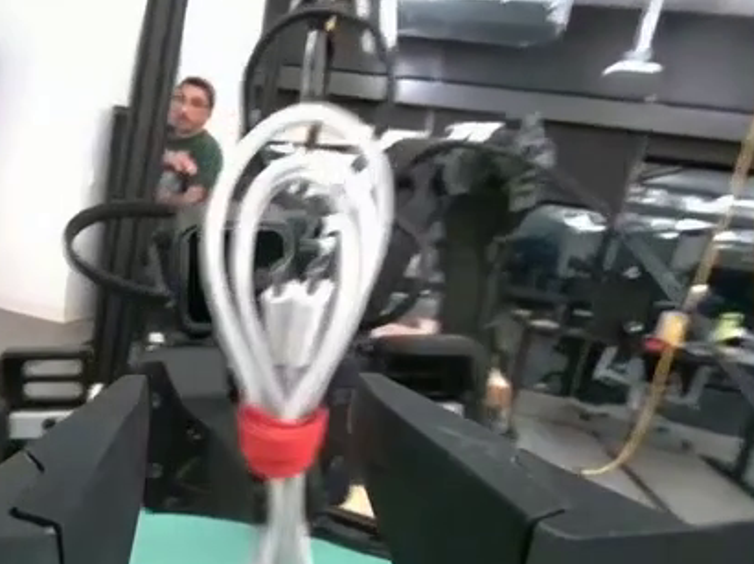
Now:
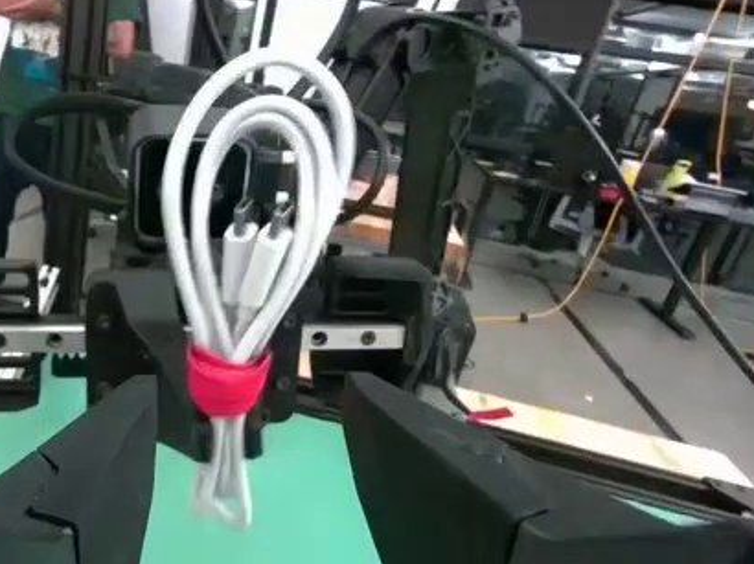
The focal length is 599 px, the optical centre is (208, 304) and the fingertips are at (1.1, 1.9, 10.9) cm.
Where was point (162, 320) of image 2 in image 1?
[212, 395]
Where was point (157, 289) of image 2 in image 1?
[206, 365]
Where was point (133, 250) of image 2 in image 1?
[181, 336]
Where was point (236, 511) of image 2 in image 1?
out of view
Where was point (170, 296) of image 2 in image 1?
[218, 372]
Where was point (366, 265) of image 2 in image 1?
[415, 343]
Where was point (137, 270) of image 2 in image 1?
[185, 348]
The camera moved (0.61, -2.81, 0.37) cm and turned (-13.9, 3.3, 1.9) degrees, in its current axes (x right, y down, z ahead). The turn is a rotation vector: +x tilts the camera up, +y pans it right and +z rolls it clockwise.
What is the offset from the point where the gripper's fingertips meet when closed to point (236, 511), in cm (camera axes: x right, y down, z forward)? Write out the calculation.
Same point in image 1: out of view, so can't triangulate
Depth by eye: about 15.3 cm
Right of the camera = (x - centre x) * depth / focal length = (236 - 208) * 15.3 / 599 = 0.7 cm
Down from the camera = (y - centre y) * depth / focal length = (511 - 304) * 15.3 / 599 = 5.3 cm
From the fingertips = (right, down, depth) - fingertips = (0.7, 5.3, 15.3) - (1.1, 1.9, 10.9) = (-0.4, 3.4, 4.4) cm
Would the fingertips close on that exact spot? no
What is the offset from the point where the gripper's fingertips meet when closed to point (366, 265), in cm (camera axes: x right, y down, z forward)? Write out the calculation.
Same point in image 1: (415, 343)
Lens distortion: small
Without the rotation = (415, 343) rotated by (13.9, -3.3, -1.9) degrees = (378, 191)
Disparity in y = 191 - 265 = -74 px
Pixels from centre = 191 - 304 = -113 px
Depth = (focal length * move down - pixels from centre * move ahead) / disparity = (599 * (-2.81) - (-113) * 0.37) / (-74) = (-1683.19 - (-41.81)) / (-74) = -1641.38 / (-74) = 22.2 cm
Right of the camera = (x - centre x) * depth / focal length = (366 - 208) * 22.2 / 599 = 5.9 cm
Down from the camera = (y - centre y) * depth / focal length = (265 - 304) * 22.2 / 599 = -1.4 cm
From the fingertips = (right, down, depth) - fingertips = (5.9, -1.4, 22.2) - (1.1, 1.9, 10.9) = (4.8, -3.3, 11.3) cm
Would the fingertips close on that exact spot? no
